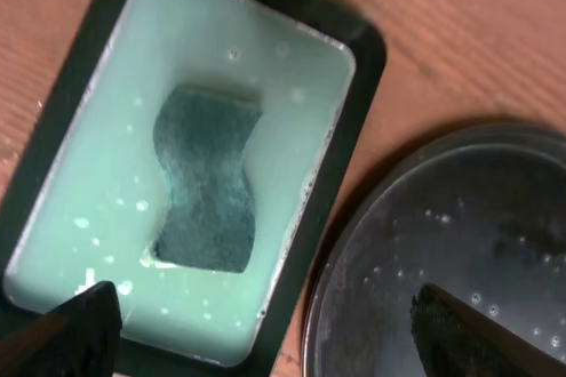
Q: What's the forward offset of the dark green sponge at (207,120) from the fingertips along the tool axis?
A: approx. 158mm
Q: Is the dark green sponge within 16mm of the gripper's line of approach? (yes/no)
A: no
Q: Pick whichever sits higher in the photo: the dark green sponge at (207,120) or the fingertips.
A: the dark green sponge at (207,120)
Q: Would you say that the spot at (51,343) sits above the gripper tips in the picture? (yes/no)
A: no
